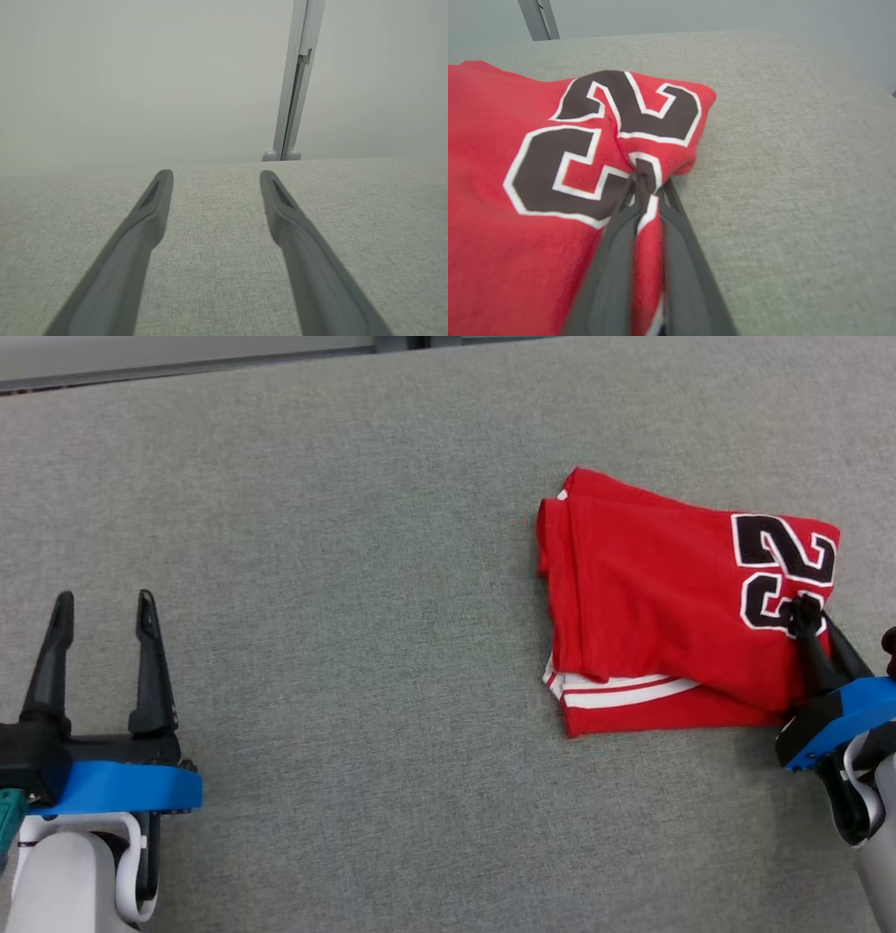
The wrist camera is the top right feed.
Prompt: distance camera the spot at pixel (737, 288)
Response: 9.5 centimetres

Prompt: Quick one: depth of the spot at pixel (742, 233)?
Response: 10.9 centimetres

Prompt: From this vantage point, how far off is the spot at pixel (749, 63)?
Response: 21.6 centimetres

Prompt: Who's closer to the camera, the spot at pixel (810, 66) or the spot at pixel (708, 177)?
Response: The spot at pixel (708, 177)

Prompt: what is distance of the spot at pixel (754, 281) to the camera
Response: 9.7 centimetres

Prompt: Let me know the depth of the spot at pixel (851, 286).
Response: 9.9 centimetres

